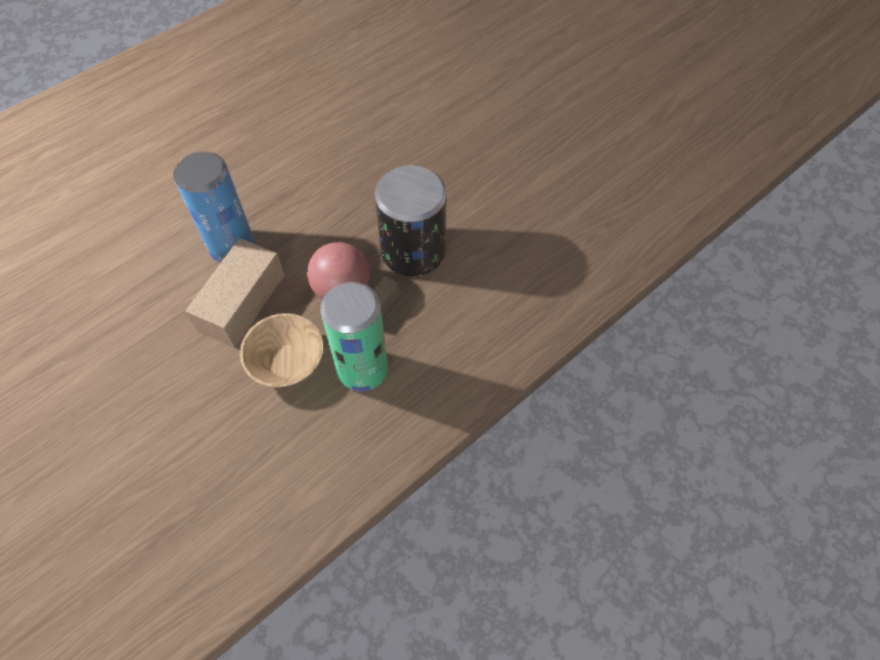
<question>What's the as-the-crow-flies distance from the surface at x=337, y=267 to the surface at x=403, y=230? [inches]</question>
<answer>3</answer>
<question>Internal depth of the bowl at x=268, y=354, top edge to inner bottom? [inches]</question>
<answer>1</answer>
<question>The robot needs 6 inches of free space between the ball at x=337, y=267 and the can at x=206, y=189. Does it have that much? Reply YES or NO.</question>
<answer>NO</answer>
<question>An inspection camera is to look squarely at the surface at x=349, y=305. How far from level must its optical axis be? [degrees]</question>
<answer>90</answer>
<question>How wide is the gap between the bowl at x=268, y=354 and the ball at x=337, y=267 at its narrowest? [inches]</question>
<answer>1</answer>
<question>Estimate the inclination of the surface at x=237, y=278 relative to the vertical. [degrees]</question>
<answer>90</answer>
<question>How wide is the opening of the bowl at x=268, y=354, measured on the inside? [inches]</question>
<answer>3</answer>
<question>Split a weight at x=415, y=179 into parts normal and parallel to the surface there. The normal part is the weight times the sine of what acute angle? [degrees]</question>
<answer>90</answer>
